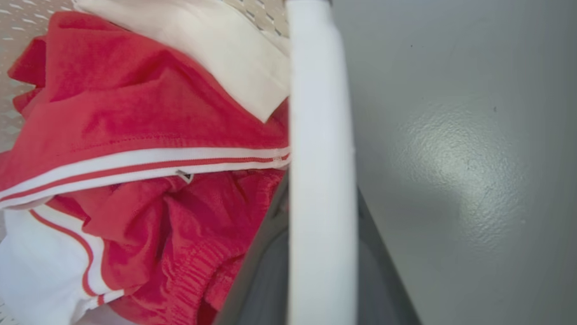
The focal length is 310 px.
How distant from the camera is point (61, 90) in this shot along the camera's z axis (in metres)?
0.165

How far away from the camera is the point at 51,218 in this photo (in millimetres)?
175

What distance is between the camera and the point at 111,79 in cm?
16.9

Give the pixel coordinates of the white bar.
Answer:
(320, 173)

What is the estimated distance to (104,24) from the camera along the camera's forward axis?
0.587 ft

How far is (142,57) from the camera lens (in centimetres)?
17.3

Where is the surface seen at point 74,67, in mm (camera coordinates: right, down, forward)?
(-114, -50, 166)

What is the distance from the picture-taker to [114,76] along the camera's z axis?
169 millimetres

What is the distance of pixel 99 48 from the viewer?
0.171 m

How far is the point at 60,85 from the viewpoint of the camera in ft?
0.540
